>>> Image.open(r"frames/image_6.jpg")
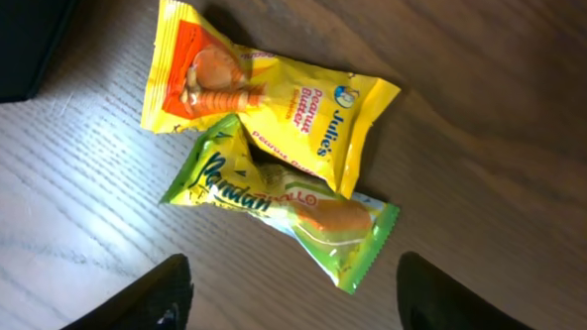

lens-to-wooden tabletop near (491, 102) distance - 17.9 centimeters
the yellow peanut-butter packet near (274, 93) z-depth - 15.5 centimeters
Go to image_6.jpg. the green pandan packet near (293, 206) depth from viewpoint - 16.5 centimeters
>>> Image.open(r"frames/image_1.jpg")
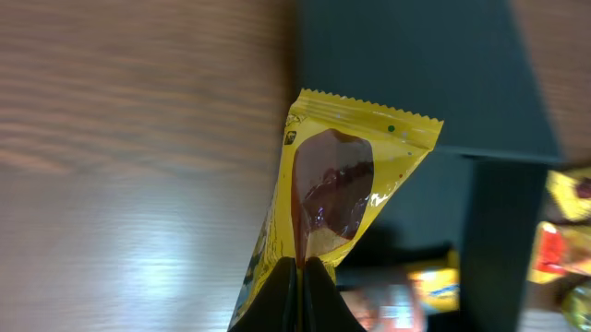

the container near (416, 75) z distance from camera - 21.9 centimeters
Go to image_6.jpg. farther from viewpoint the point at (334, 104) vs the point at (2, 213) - The point at (2, 213)
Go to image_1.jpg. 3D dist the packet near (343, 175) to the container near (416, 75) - 15.4 centimeters
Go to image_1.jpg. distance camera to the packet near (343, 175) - 10.1 centimeters
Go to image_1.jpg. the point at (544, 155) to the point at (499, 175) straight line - 4.9 centimeters
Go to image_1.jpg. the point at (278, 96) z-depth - 25.3 centimeters
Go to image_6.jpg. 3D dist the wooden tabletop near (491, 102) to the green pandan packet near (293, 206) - 12.5 centimeters
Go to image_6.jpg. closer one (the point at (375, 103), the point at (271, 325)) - The point at (375, 103)
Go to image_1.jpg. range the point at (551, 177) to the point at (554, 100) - 14.5 centimeters
